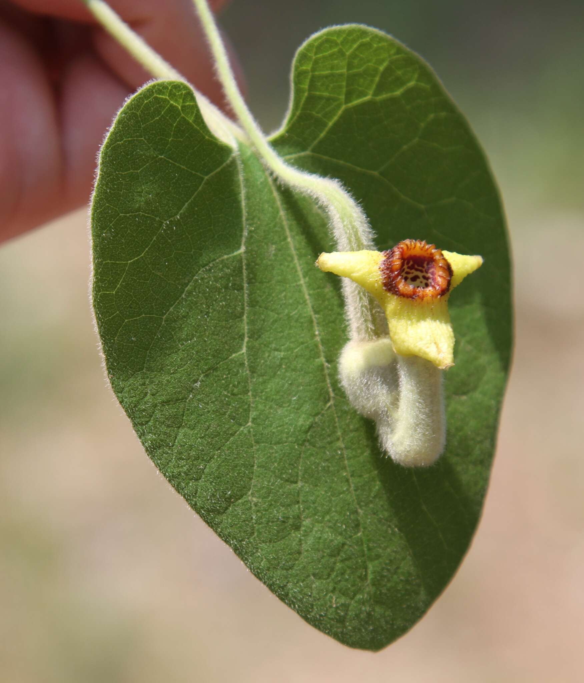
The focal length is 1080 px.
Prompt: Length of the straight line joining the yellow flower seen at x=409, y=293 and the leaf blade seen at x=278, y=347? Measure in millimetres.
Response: 23 millimetres

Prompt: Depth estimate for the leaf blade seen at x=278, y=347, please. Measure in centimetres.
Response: 14.2 centimetres

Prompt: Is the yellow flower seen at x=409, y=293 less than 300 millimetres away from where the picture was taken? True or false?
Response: true

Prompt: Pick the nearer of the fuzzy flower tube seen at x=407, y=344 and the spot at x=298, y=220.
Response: the fuzzy flower tube seen at x=407, y=344

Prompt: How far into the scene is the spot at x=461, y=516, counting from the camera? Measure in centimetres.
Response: 14.9 centimetres

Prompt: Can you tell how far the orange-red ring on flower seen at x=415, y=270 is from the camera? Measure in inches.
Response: 5.0 inches

